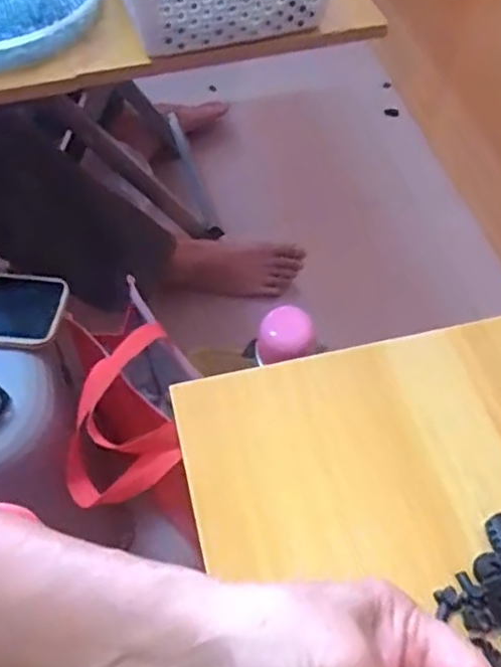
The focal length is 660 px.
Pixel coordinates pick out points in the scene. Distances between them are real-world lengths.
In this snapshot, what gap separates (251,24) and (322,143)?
0.80 m

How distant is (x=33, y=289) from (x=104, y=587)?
44.6cm

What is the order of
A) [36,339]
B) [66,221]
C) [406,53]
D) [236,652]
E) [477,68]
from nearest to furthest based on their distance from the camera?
[236,652], [36,339], [66,221], [477,68], [406,53]

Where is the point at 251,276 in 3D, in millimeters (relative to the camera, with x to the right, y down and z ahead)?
(1, -89, 1007)

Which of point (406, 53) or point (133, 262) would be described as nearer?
point (133, 262)

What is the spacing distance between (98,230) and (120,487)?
0.42 metres

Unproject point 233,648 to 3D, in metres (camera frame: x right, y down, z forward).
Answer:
(-0.006, 0.111, 0.238)

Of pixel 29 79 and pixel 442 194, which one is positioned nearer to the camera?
pixel 29 79

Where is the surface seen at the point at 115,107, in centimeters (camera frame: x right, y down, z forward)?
(-21.7, -36.4, 103.4)

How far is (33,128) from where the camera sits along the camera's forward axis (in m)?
0.76

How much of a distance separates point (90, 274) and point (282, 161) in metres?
0.57

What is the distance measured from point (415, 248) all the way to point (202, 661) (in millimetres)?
1284

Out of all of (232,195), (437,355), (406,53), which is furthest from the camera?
(232,195)

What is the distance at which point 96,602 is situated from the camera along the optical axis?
0.842ft

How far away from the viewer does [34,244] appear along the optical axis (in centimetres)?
85.7

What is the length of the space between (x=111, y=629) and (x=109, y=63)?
46.3cm

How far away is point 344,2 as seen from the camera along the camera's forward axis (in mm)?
575

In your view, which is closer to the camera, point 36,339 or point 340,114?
point 36,339

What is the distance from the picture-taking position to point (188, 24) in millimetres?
528

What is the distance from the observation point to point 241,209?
138.0 centimetres

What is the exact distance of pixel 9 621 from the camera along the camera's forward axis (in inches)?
10.14

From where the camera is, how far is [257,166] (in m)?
1.34

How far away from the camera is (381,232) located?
1.43 m
